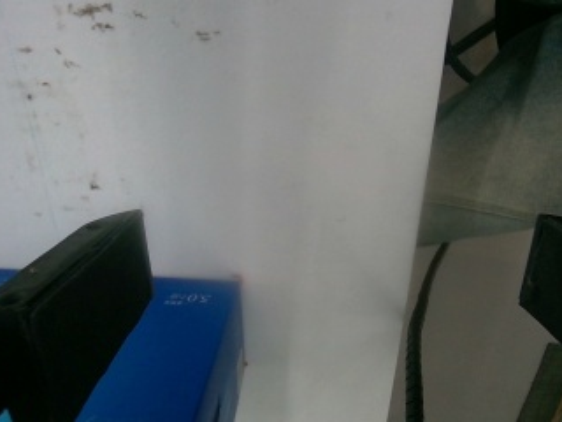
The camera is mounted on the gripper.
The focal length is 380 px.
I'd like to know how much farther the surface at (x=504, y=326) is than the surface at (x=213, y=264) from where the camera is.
78.4 centimetres.
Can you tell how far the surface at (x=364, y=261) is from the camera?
31.1 centimetres.
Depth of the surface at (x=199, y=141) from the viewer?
28.5 centimetres.
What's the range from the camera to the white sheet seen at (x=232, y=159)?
28.8 centimetres.
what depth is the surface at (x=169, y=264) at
32.7 centimetres.
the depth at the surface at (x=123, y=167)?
29.8 centimetres.
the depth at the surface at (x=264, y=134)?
27.9 centimetres.
